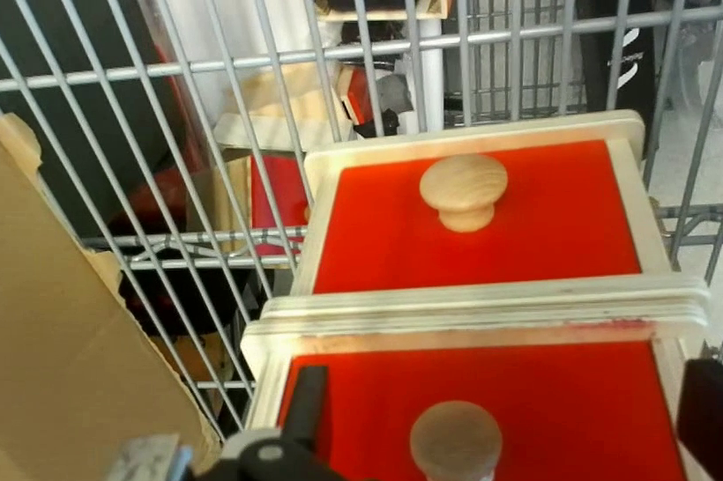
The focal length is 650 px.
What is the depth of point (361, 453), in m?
0.193
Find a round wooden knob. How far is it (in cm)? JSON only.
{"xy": [465, 179], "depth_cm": 24.2}
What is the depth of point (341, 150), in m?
0.294
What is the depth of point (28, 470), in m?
0.356
